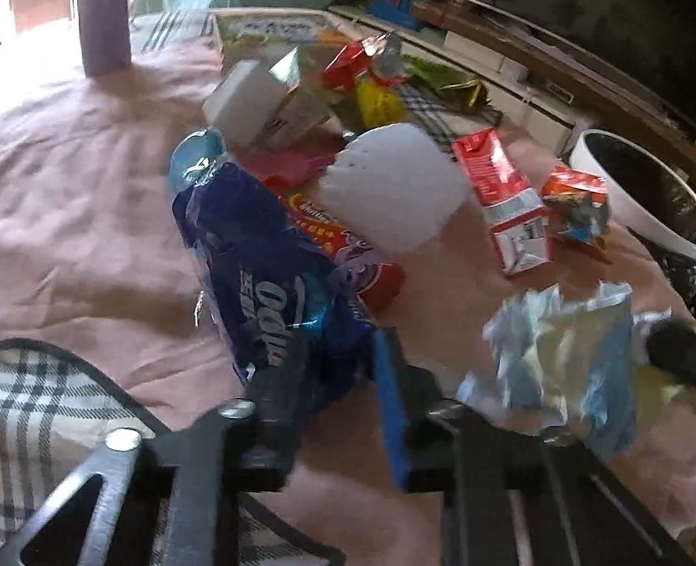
At what distance from the camera does the crumpled snack wrapper seen at 579,202 appear?
Answer:
21.7 cm.
At what distance from the camera does the blue snack bag seen at 259,257 appear?
Answer:
12.9 cm.
At what distance from the camera does the red milk carton seen at 505,202 appear?
Answer:
18.6 cm.
At what distance from the camera does pixel 591,248 appear?
Answer:
21.9 cm.
At what distance from the camera does the pink cloth seen at 19,208 appear?
Answer:
17.9 cm.
At what distance from the camera does pixel 318,422 appear?
Answer:
14.3 cm.
From where this photo was taken, how far away is pixel 32,241?
Answer:
16.6 cm.
